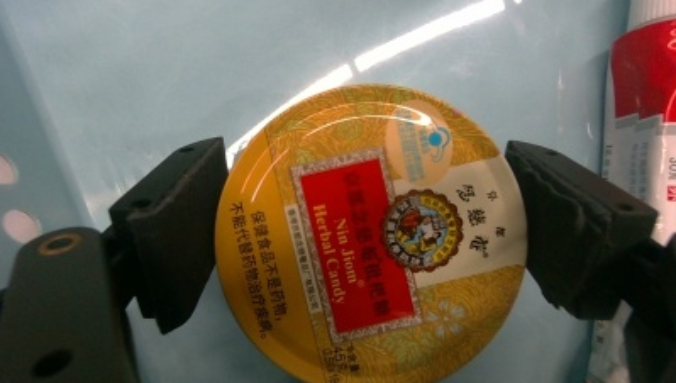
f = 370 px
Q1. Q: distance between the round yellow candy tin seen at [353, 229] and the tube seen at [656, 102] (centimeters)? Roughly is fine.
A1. approx. 8 centimeters

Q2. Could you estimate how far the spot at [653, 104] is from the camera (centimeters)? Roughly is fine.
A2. approx. 9 centimeters

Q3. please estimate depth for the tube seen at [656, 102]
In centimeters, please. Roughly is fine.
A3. approx. 9 centimeters

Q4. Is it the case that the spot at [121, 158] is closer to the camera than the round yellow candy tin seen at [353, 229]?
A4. no

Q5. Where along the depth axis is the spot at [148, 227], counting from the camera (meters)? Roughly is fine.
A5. approx. 0.06 meters

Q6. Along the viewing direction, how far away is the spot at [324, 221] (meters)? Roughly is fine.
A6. approx. 0.08 meters

